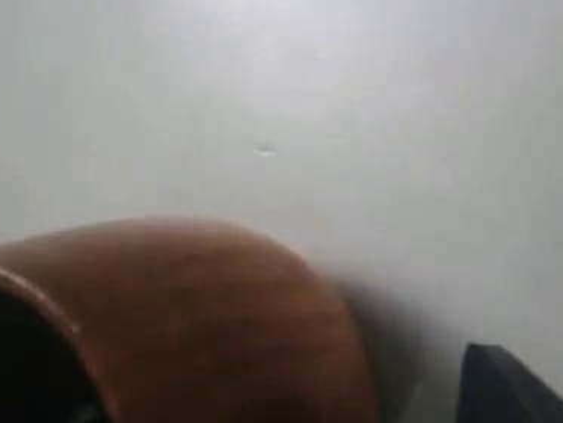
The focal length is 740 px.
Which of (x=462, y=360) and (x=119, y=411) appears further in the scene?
(x=462, y=360)

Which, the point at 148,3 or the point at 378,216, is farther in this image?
the point at 148,3

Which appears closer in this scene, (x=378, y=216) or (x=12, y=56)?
(x=378, y=216)

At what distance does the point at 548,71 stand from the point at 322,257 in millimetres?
63

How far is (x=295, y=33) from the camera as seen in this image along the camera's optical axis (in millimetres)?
176

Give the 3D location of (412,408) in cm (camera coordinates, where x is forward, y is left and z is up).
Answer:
(15.4, -2.7, -4.1)

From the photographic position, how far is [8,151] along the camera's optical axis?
0.236m

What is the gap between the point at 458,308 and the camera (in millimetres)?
150

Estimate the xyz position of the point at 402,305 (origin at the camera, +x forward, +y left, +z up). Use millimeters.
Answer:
(157, -26, -20)

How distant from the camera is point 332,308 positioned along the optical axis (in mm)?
148

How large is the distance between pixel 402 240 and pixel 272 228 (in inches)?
1.34

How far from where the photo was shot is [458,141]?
15.2 cm

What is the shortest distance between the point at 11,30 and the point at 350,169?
0.133m

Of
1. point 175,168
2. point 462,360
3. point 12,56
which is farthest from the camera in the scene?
point 12,56

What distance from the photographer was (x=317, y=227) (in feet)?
0.558

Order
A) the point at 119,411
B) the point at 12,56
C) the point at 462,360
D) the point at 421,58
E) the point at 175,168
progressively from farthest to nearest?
the point at 12,56 → the point at 175,168 → the point at 421,58 → the point at 462,360 → the point at 119,411

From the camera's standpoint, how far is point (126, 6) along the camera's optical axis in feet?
0.687

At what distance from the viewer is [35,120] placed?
0.753 ft

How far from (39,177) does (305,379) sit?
0.435ft

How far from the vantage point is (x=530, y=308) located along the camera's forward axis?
5.58 inches

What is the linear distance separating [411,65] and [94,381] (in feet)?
0.313

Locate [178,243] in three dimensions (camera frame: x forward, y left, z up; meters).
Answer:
(0.129, 0.018, -0.006)

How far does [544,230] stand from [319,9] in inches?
2.87
